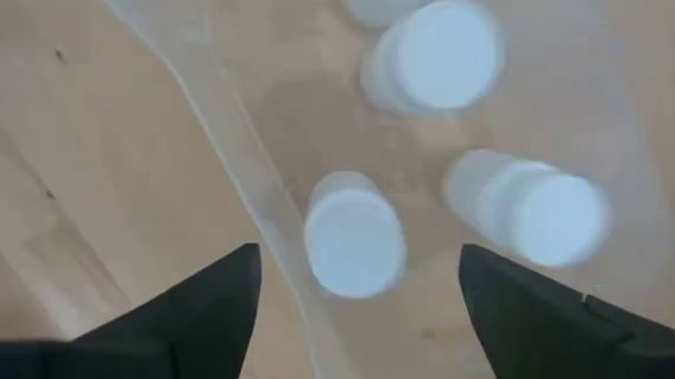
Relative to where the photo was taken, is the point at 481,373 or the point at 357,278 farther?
the point at 481,373

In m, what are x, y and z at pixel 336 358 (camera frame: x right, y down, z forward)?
(-0.001, 0.108, 0.244)

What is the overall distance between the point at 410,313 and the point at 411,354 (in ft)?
0.099

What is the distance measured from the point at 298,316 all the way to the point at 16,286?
6.87 inches

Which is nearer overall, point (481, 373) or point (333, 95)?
point (333, 95)

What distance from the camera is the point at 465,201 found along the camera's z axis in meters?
0.192

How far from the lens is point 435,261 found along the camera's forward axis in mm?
230

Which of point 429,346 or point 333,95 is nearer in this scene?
point 333,95

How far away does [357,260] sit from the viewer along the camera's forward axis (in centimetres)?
14.5

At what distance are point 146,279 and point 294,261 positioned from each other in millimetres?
90

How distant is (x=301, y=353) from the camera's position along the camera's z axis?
0.242 metres

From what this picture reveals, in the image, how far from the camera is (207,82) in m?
0.200

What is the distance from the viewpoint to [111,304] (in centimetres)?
22.9

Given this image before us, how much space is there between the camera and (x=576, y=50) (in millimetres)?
205

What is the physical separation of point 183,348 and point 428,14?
122mm

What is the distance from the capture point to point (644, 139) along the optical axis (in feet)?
0.717

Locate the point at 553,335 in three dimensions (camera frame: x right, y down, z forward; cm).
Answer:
(3.8, 2.6, 6.9)

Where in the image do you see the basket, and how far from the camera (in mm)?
(221, 122), 205 mm
